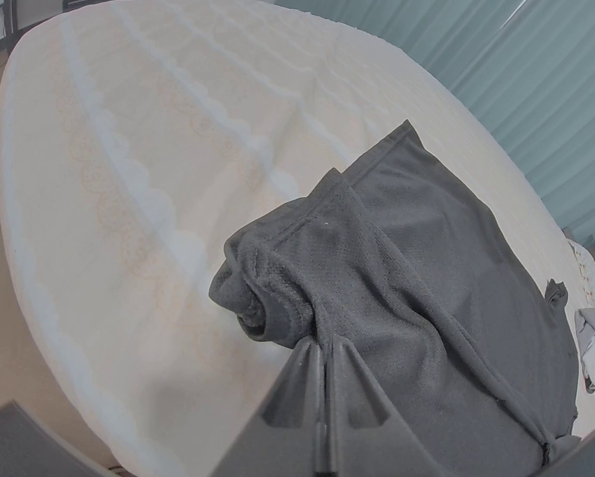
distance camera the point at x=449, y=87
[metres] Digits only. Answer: 1.026
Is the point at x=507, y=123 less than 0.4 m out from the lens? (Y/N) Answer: N.
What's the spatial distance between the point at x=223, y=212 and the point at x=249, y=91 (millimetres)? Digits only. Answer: 133
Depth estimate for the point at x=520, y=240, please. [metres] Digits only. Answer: 0.302
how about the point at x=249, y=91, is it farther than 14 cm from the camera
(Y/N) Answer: Y.
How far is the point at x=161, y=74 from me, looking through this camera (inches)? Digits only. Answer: 5.9
